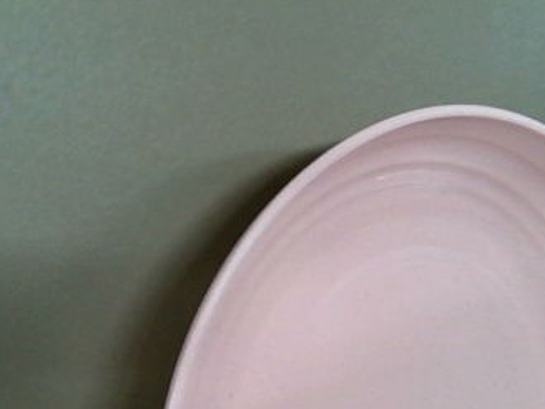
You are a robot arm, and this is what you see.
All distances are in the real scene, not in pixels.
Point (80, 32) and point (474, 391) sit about 16.8 centimetres from each other.
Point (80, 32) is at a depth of 15.6 centimetres.
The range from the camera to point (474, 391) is 22.0 centimetres.
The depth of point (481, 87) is 23.4 centimetres.
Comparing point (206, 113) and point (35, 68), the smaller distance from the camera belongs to point (35, 68).
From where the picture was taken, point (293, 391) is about 18.2 centimetres away.
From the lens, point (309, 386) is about 18.6 centimetres away.
